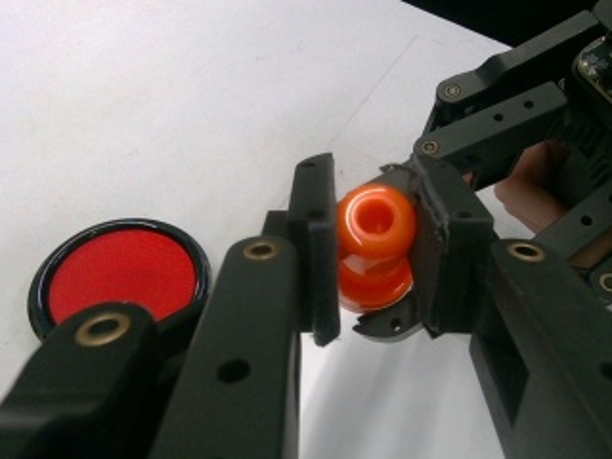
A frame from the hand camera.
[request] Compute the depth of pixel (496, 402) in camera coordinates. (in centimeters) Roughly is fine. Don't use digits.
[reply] seven centimetres
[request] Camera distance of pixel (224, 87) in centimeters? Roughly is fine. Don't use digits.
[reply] twenty-nine centimetres
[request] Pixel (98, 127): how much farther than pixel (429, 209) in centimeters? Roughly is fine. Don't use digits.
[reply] sixteen centimetres
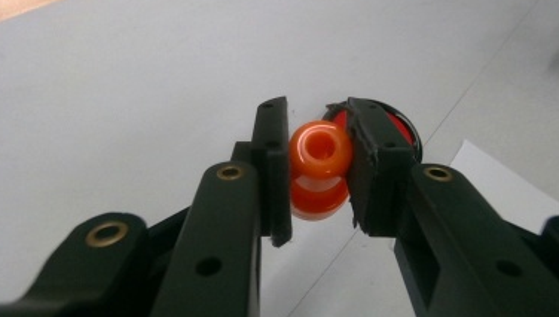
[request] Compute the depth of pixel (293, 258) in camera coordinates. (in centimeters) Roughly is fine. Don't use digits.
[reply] seventeen centimetres
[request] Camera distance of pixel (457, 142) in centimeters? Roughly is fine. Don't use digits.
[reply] twenty-three centimetres
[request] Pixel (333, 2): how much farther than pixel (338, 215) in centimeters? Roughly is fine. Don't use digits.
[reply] twelve centimetres
